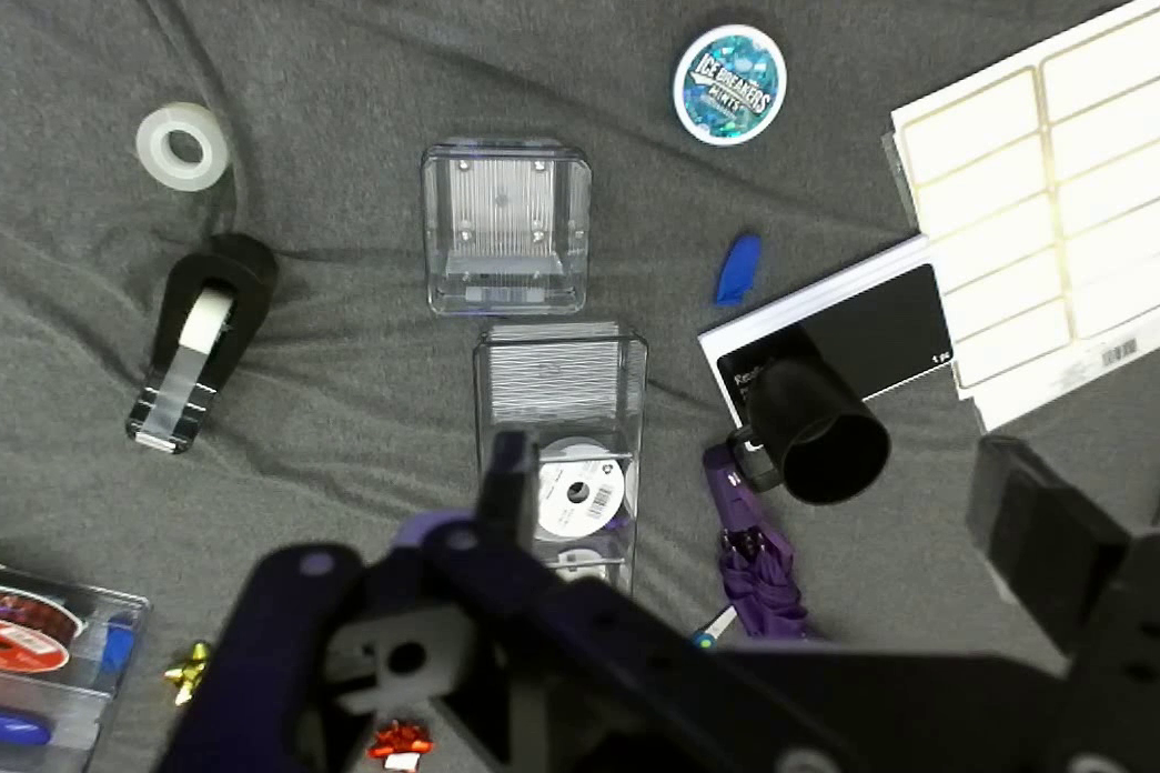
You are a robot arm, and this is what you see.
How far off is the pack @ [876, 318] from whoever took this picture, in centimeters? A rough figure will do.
Its depth is about 68 cm.
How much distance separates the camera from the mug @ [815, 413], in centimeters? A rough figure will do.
Somewhere near 59 cm.
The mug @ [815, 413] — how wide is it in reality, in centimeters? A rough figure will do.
roughly 8 cm
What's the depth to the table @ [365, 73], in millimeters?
Around 538 mm.
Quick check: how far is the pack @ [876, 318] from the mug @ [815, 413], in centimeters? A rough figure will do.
I'd say 14 cm.
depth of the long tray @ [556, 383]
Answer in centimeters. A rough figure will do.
About 67 cm from the camera.
